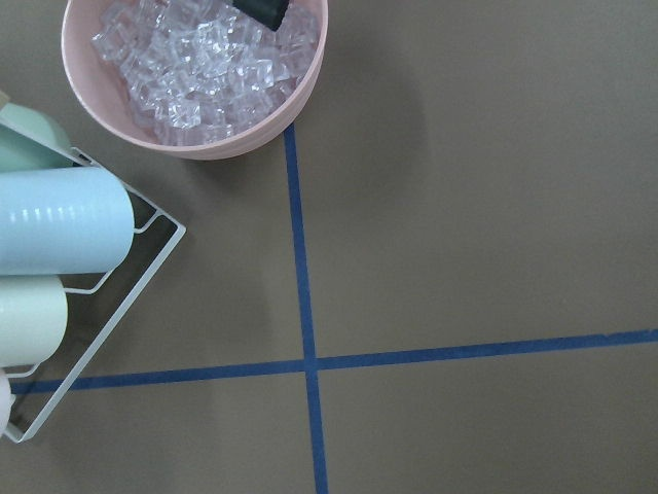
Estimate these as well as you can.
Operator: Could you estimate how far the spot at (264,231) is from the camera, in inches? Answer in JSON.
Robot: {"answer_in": 16.2}
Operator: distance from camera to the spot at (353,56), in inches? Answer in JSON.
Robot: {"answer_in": 16.9}
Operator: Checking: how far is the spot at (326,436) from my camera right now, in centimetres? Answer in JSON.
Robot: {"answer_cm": 38.1}
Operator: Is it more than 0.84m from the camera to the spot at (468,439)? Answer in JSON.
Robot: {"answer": false}
